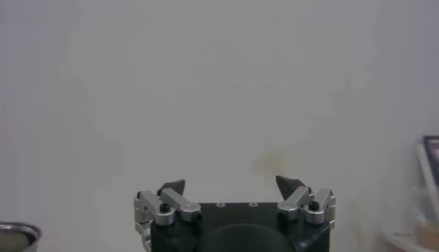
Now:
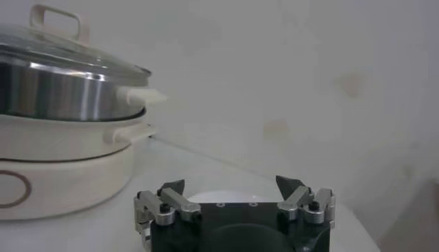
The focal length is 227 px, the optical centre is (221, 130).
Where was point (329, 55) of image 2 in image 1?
[243, 145]
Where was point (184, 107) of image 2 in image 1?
[114, 233]
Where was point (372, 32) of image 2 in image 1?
[272, 117]
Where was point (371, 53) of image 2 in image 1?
[278, 134]
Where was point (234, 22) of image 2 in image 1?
[147, 136]
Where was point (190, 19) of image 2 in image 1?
[102, 142]
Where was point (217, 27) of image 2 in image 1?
[130, 144]
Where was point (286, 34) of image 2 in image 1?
[198, 136]
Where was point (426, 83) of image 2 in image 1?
[333, 148]
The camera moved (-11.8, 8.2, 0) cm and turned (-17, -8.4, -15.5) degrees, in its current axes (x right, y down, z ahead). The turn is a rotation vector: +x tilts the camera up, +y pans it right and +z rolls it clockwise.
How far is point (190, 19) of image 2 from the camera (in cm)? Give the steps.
Match in image 1: (102, 142)
Lens distortion: small
With the camera's turn undone = (102, 142) rotated by (17, 8.4, 15.5) degrees = (147, 48)
Shift in x = 147 - 190 = -43 px
Pixels from centre = 147 - 221 = -74 px
Depth = (focal length * move right - pixels from centre * move ahead) / shift = (227 * (-11.8) - (-74) * 0) / (-43) = (-2678.6 - 0) / (-43) = -2678.6 / (-43) = 62.3 cm
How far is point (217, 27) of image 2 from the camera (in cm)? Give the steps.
Match in image 1: (130, 144)
Lens distortion: small
With the camera's turn undone = (130, 144) rotated by (17, 8.4, 15.5) degrees = (172, 57)
Shift in x = 172 - 217 = -45 px
Pixels from centre = 172 - 221 = -49 px
Depth = (focal length * move right - pixels from centre * move ahead) / shift = (227 * (-11.8) - (-49) * 0) / (-45) = (-2678.6 - 0) / (-45) = -2678.6 / (-45) = 59.5 cm
